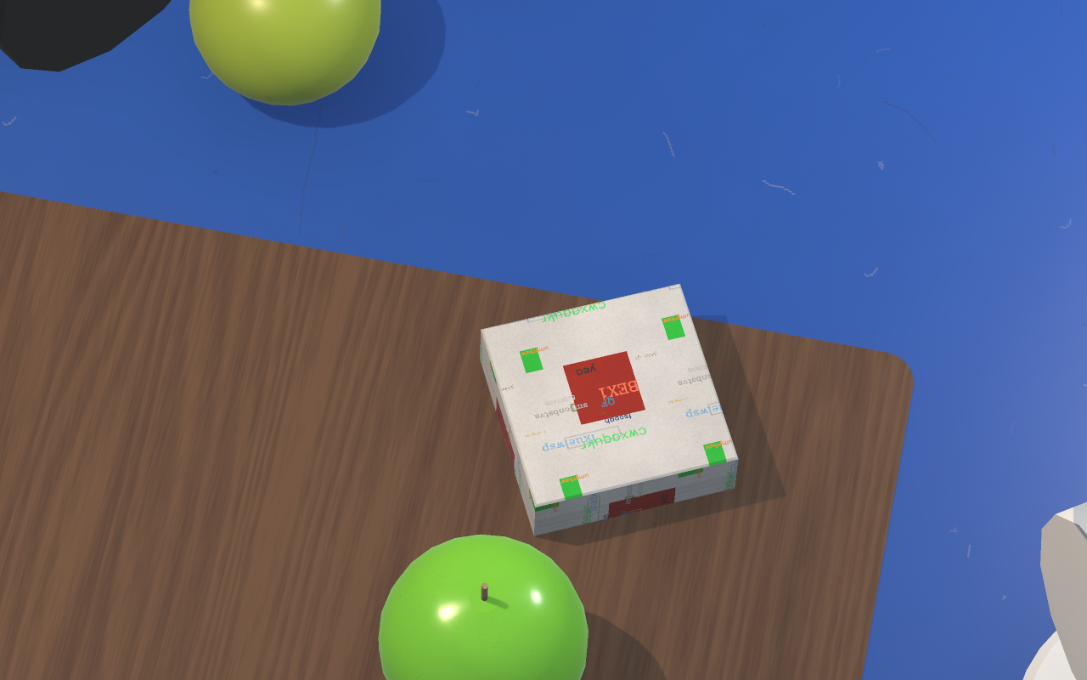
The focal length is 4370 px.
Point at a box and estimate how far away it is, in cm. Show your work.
Location: (608, 409)
Opposite edges: (503, 433), (712, 383)
Size in the image = √((712 − 503)² + (433 − 383)²) = 215 px
Actual size ≈ 8.4 cm
Distance from the camera = focal length × actual size / size in the image = 4370 × 8.4 / 215 = 170.7 cm
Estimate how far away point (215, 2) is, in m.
1.744
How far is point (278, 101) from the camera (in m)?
1.763
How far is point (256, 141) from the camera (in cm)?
178.3
